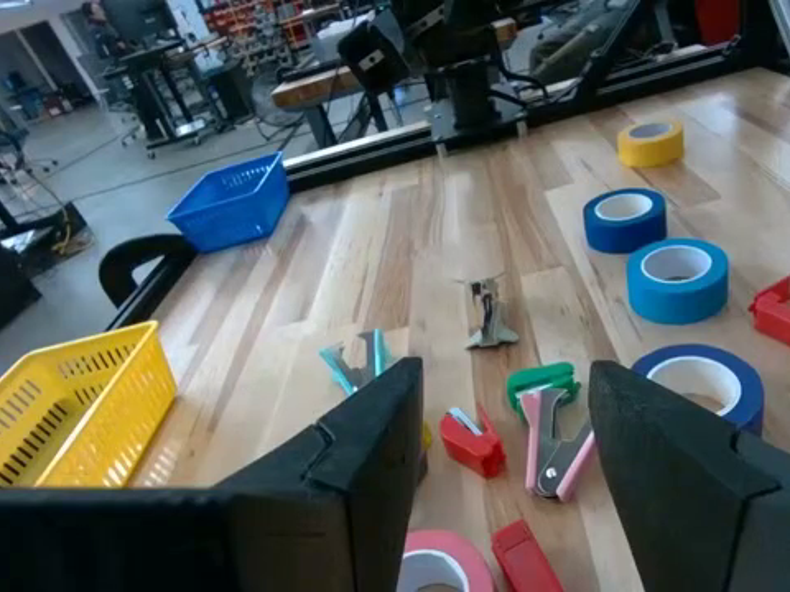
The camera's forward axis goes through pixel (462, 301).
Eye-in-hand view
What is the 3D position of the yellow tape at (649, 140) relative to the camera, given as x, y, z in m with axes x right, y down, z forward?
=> (0.180, -0.153, 0.507)
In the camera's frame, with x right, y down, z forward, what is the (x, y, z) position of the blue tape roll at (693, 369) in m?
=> (0.117, 0.034, 0.267)
